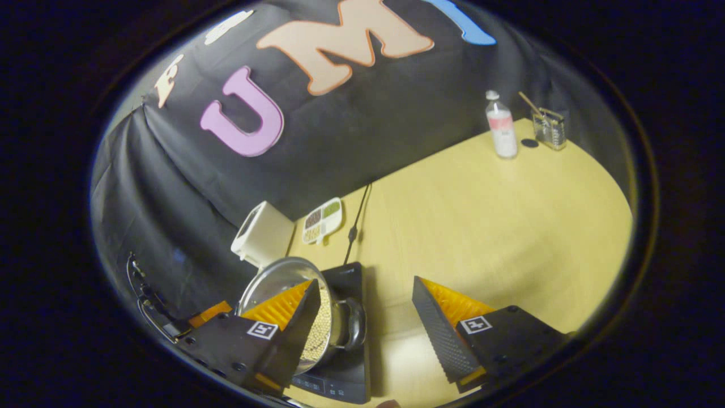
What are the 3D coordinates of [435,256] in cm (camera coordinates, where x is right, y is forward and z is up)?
(13.3, 30.5, -10.0)

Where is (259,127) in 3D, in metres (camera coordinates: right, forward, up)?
(-0.291, 0.402, 0.255)

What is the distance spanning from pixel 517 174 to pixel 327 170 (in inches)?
20.98

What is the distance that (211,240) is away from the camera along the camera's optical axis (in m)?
0.540

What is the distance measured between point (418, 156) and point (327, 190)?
33.3cm

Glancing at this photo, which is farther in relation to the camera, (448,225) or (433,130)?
(433,130)

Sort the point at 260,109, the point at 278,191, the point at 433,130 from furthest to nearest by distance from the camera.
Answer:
the point at 278,191 → the point at 433,130 → the point at 260,109

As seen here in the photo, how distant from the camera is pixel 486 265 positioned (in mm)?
233

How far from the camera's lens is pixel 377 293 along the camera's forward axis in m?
0.313

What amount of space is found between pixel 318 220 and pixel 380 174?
26.8 cm

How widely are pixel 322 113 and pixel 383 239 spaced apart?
15.68 inches

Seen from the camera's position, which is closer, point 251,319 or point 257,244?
point 251,319

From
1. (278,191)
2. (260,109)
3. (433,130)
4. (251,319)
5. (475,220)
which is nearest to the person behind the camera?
(251,319)

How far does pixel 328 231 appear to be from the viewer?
51.3 centimetres

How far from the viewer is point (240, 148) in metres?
0.434

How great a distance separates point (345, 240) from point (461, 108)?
1.788 ft

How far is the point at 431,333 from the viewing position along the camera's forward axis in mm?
82

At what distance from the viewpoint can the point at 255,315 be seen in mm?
76

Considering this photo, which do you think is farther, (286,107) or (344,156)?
(344,156)

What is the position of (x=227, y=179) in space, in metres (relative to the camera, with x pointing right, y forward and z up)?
(-0.476, 0.503, 0.113)

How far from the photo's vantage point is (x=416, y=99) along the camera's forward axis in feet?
1.274

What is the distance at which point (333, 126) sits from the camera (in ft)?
1.465

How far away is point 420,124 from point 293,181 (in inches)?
17.39
